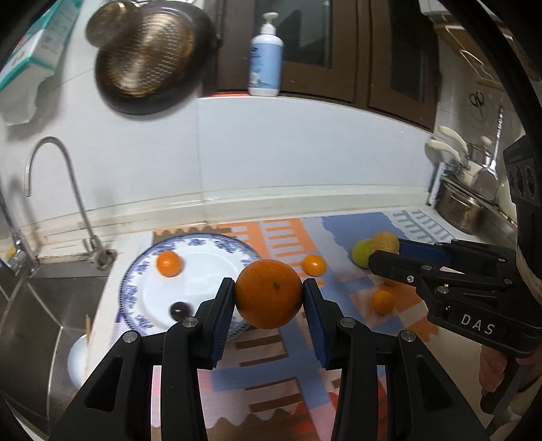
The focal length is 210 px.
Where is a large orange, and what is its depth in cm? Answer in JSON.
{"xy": [269, 293], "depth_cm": 9.8}
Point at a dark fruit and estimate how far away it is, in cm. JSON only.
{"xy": [178, 309], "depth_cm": 21.3}
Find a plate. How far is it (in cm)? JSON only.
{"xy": [216, 267], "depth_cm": 30.1}
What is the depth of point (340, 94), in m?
0.402
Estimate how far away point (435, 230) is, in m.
0.429
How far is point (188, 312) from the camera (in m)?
0.221
